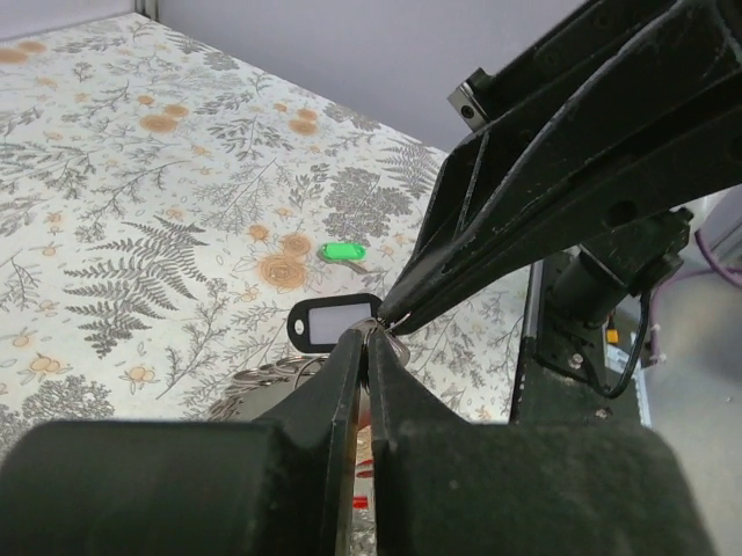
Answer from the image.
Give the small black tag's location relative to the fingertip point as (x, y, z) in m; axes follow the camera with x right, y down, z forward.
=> (-0.017, -0.004, 0.021)
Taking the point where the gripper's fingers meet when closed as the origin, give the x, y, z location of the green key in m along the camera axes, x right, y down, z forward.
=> (-0.036, -0.050, 0.298)
